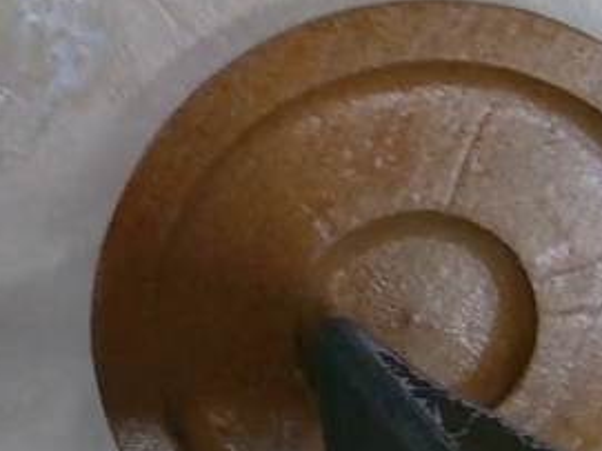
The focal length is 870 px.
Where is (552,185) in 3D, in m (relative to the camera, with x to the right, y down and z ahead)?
(0.040, -0.007, 0.148)

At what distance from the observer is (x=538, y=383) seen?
156 millimetres

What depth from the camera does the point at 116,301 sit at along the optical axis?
0.147 m

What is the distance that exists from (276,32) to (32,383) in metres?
0.077

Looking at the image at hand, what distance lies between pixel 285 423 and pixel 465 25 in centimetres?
7.4

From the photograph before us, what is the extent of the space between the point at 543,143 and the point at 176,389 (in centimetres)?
7.4

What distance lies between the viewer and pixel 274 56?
0.140 meters

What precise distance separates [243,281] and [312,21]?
0.147 ft

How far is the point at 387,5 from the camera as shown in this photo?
14.0 cm

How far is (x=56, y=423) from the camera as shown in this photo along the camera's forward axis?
0.157 meters

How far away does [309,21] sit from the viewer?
0.467 ft

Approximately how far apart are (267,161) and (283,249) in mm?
15

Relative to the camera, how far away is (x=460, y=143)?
0.145 meters

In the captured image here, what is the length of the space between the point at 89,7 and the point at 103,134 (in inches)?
0.84

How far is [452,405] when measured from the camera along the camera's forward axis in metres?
0.107

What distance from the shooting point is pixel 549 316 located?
6.03 inches

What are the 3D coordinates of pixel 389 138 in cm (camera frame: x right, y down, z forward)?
(1.4, -1.4, 14.4)

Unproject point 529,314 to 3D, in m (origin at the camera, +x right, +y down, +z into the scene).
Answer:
(0.038, 0.015, 0.154)
